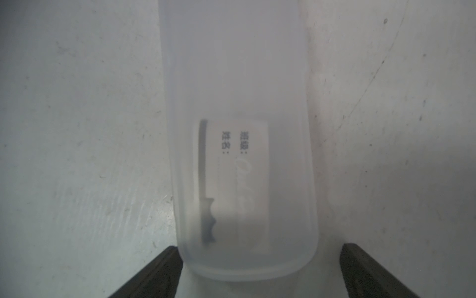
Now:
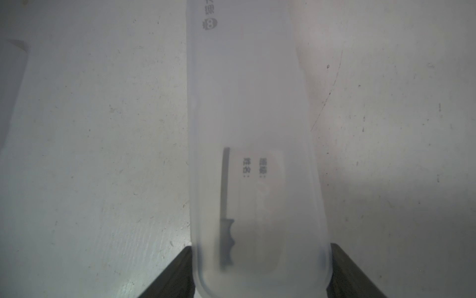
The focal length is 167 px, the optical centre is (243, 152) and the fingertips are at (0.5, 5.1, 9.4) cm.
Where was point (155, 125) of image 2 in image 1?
[128, 80]
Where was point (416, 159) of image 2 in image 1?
out of view
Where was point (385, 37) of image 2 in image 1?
out of view
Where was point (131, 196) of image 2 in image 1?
[95, 179]
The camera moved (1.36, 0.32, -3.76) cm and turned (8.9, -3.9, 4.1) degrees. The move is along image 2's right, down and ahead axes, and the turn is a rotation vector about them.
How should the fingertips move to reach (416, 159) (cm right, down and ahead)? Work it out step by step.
Match in image 1: out of view, so can't triangulate
Depth ≈ 11.6 cm
Right of the camera = (x − centre x) × depth / focal length = (416 − 243) × 11.6 / 167 = 12.0 cm
Down from the camera = (y − centre y) × depth / focal length = (159 − 152) × 11.6 / 167 = 0.5 cm
From the fingertips = (right, down, depth) − fingertips = (12.0, 0.5, 11.6) − (0.5, 5.1, 9.4) = (11.5, -4.6, 2.2) cm
Would the fingertips close on that exact spot? no
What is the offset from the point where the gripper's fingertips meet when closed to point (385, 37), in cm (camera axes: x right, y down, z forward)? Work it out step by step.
Match in image 1: out of view, so can't triangulate
Depth ≈ 13.4 cm
Right of the camera ≈ 11.4 cm
Down from the camera ≈ -8.7 cm
From the fingertips = (right, down, depth) − fingertips = (11.4, -8.7, 13.4) − (0.5, 5.1, 9.4) = (10.9, -13.8, 4.0) cm
Would the fingertips close on that exact spot? no
